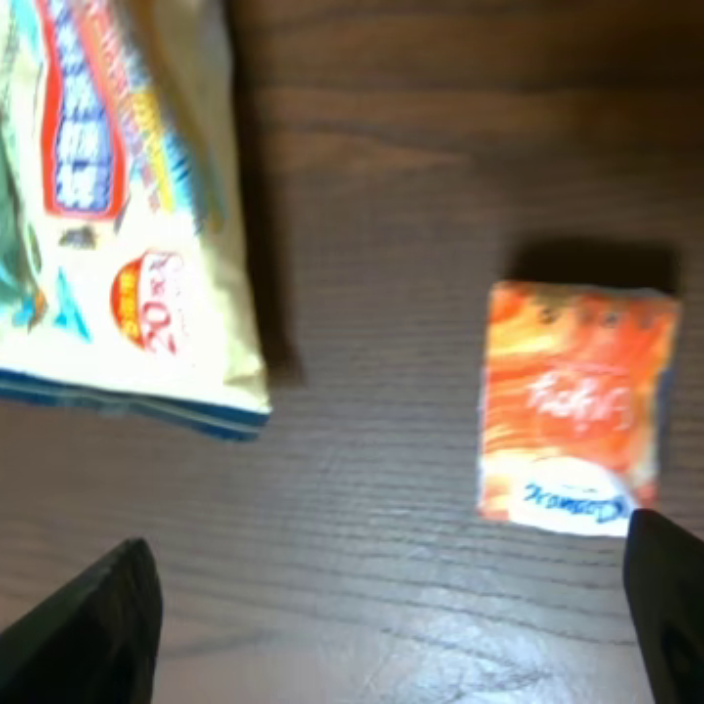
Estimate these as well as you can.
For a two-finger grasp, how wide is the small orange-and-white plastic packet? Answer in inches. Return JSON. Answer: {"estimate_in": 2.0}
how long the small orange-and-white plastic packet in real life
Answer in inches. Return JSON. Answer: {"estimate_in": 2.8}
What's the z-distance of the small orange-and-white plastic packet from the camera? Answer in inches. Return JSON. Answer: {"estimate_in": 6.9}
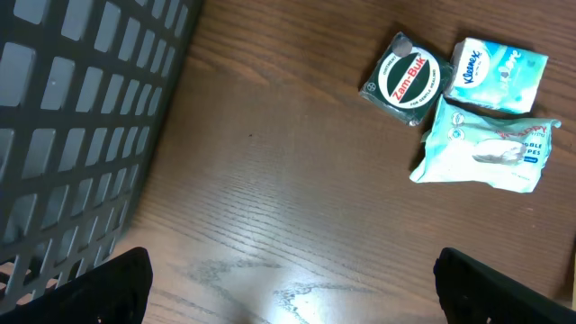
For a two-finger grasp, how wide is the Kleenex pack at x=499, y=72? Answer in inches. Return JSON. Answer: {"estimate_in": 2.8}
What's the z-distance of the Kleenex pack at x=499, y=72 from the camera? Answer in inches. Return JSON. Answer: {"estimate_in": 10.1}
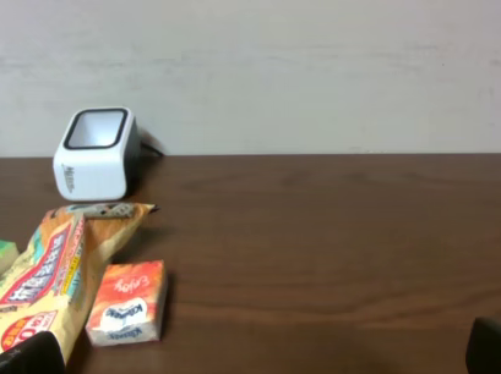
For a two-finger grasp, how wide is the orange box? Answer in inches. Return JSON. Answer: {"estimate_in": 2.1}
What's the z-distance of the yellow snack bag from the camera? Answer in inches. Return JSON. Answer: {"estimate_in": 11.7}
